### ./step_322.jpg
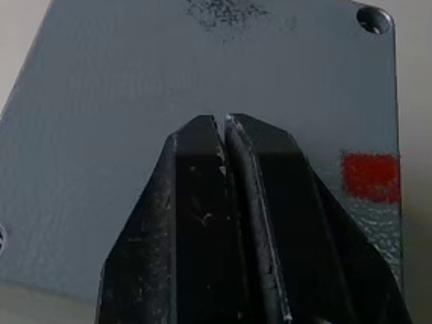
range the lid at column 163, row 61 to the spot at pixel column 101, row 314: 0.065 meters.
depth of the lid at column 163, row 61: 0.117 meters.
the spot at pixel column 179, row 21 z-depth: 0.123 meters.
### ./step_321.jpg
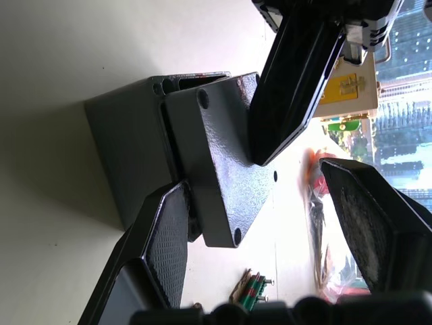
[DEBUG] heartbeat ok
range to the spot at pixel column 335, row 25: 0.117 meters.
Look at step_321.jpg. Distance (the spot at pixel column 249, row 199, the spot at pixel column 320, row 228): 0.377 meters.
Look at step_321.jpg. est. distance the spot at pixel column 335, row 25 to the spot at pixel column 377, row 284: 0.107 meters.
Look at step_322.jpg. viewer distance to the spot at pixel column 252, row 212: 0.076 meters.
